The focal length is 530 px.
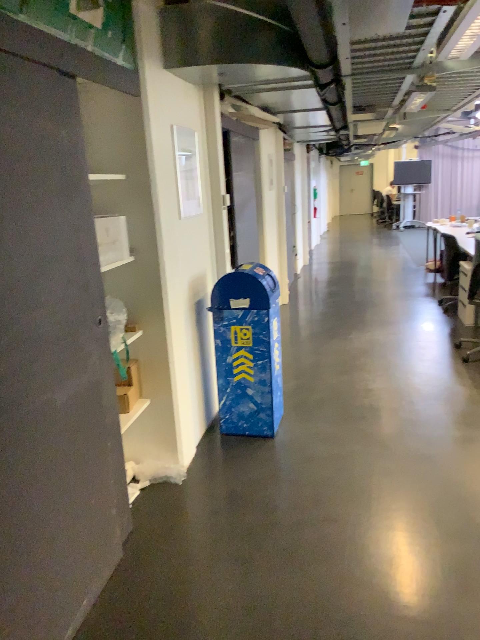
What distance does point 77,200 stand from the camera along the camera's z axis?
2.04 meters

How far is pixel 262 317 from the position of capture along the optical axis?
334 cm

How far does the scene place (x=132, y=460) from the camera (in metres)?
2.91

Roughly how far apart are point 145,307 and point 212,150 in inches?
57.3

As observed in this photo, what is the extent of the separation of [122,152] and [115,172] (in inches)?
4.1

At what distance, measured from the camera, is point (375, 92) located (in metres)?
3.50

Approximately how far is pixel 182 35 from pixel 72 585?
2.61 meters

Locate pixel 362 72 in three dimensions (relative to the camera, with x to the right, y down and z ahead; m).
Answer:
(0.65, -1.27, 2.81)

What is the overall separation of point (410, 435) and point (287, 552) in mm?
1342

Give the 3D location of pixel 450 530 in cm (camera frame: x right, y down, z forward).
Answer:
(95, 98, 240)

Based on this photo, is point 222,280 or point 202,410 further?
point 202,410

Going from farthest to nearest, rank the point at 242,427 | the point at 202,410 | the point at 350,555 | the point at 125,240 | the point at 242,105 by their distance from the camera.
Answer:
1. the point at 242,105
2. the point at 202,410
3. the point at 242,427
4. the point at 125,240
5. the point at 350,555

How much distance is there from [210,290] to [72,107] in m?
1.49

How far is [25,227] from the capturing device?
1.69 meters

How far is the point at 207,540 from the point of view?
8.02 feet

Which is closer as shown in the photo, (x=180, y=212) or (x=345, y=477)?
(x=345, y=477)

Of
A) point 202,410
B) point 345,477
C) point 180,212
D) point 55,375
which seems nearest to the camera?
point 55,375

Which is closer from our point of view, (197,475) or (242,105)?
(197,475)

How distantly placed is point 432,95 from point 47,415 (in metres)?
3.38

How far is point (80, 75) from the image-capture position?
198cm

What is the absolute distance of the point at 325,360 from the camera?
4.75m

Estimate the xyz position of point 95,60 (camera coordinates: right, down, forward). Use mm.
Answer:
(-562, -987, 2074)

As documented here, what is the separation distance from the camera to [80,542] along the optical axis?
2031 mm
